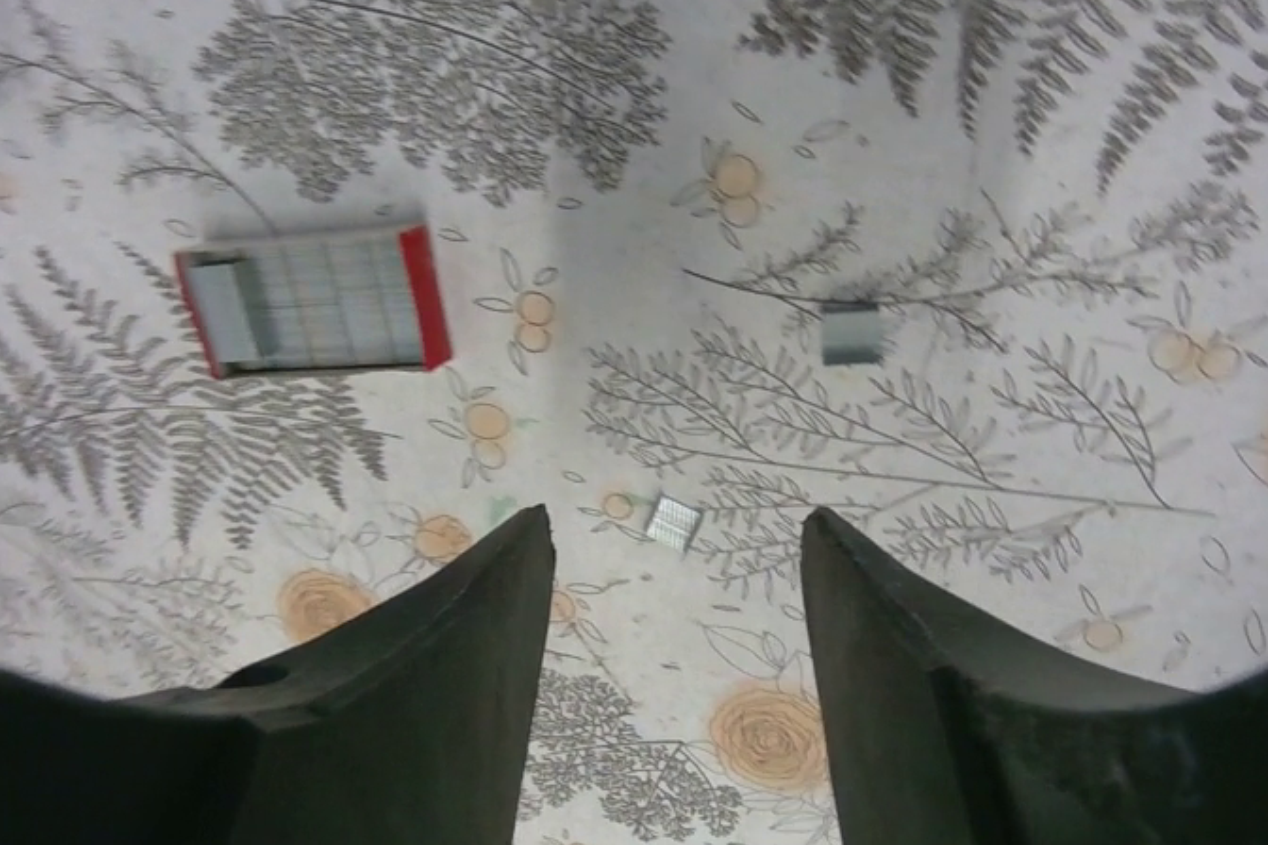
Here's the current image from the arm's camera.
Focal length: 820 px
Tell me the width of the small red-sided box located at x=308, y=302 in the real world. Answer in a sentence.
Side to side, the width of the small red-sided box located at x=308, y=302 is about 37 millimetres.

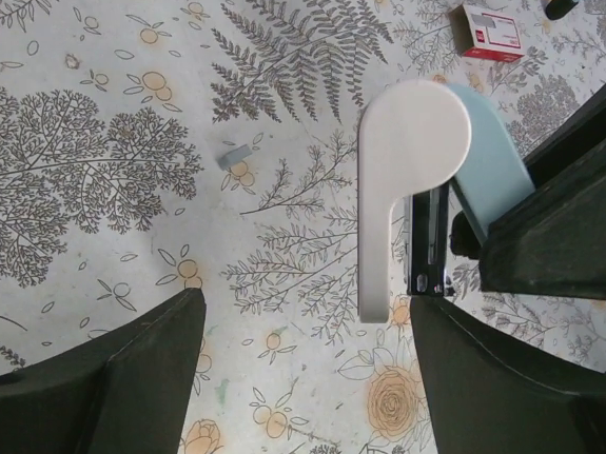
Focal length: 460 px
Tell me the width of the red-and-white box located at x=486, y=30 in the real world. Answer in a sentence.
Side to side, the width of the red-and-white box located at x=486, y=30 is about 40 millimetres.

